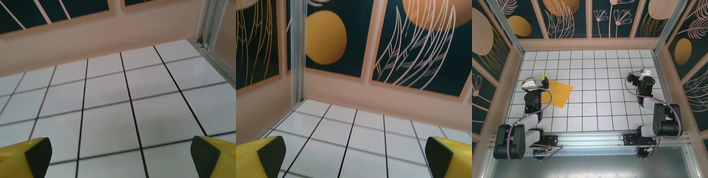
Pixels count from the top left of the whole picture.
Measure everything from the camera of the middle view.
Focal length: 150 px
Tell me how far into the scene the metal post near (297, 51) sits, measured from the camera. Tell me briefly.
Its depth is about 50.9 centimeters.
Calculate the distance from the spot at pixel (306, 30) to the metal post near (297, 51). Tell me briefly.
Close to 7.9 centimeters.
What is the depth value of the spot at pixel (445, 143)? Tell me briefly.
Around 7.8 centimeters.
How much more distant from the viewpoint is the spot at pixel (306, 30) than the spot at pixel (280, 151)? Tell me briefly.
Roughly 41.6 centimeters.
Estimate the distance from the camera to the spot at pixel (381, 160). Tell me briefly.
Approximately 34.2 centimeters.
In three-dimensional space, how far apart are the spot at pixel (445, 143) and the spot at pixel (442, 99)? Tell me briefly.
It's about 50.7 centimeters.
